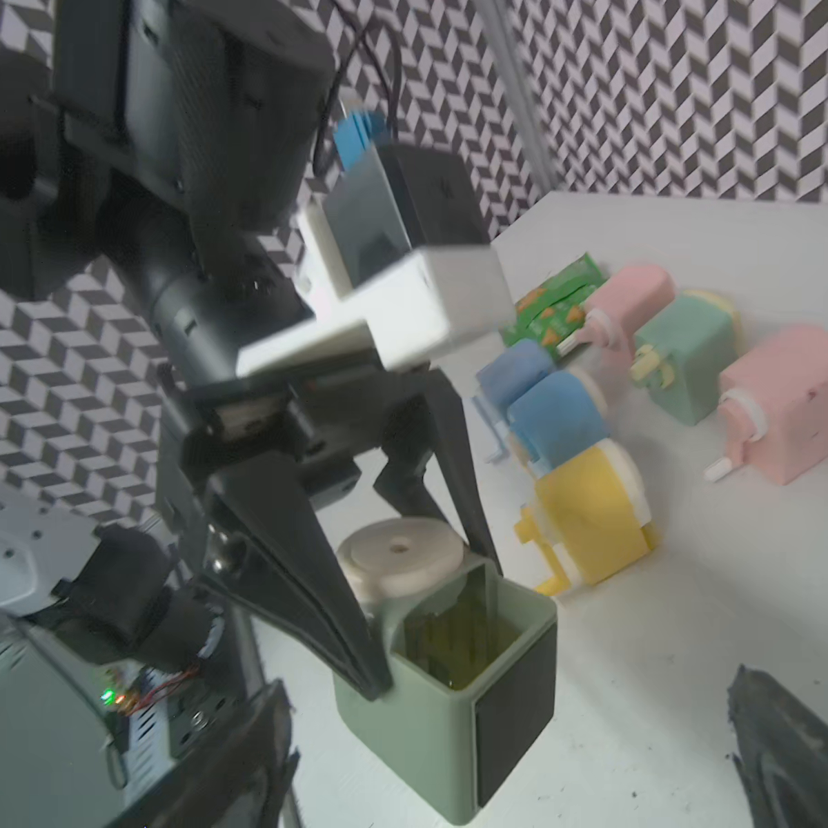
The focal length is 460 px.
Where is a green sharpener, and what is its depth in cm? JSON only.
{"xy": [469, 636], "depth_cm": 17.1}
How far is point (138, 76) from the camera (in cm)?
14.4
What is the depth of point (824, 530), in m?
0.288
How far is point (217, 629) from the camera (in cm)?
42.2
